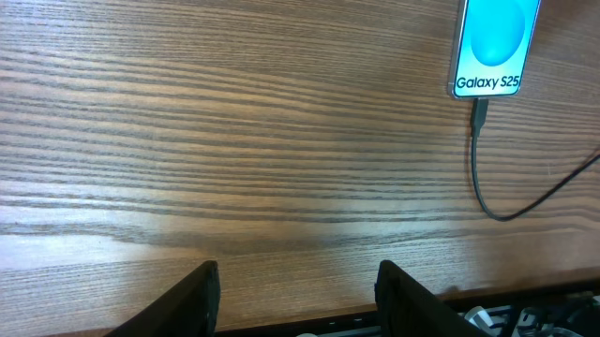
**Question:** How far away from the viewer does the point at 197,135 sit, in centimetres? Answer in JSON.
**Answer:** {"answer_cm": 21.7}

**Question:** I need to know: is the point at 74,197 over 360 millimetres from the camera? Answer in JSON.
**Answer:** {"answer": false}

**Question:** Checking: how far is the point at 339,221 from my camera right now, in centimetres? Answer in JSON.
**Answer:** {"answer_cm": 27.4}

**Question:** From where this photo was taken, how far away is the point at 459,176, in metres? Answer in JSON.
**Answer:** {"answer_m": 0.293}

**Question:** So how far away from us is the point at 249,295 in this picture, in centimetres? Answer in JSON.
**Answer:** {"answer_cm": 27.5}

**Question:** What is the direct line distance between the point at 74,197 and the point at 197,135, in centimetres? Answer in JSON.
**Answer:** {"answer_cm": 9.5}

